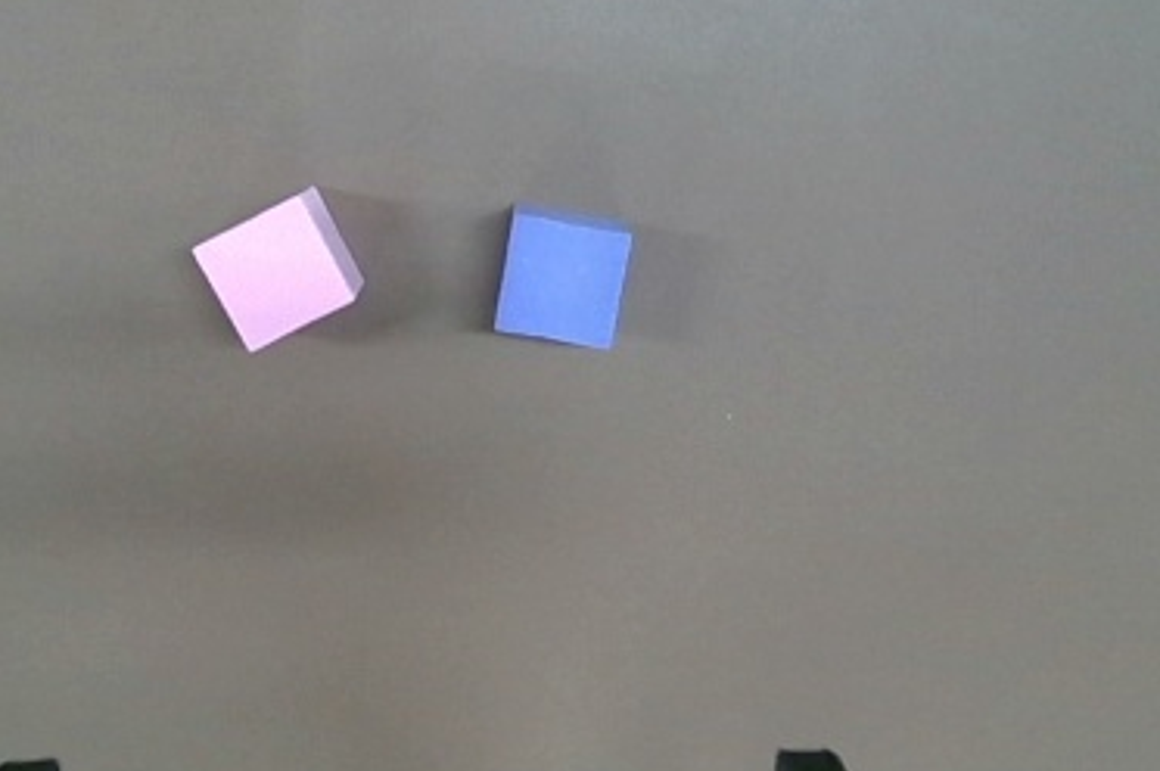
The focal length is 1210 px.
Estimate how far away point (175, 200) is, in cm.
65.3
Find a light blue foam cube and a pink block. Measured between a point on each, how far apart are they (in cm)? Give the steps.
Light blue foam cube: pixel (567, 256), depth: about 59.9 cm
Pink block: pixel (284, 272), depth: about 59.8 cm
Difference in the image plane: about 14.0 cm
Depth difference = 59.9 - 59.8 = 0.1 cm
Distance = sqrt(difference in the image plane^2 + depth difference^2) = sqrt(14.0^2 + 0.1^2) = 14.0 cm
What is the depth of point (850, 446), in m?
0.68
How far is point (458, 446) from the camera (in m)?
0.68
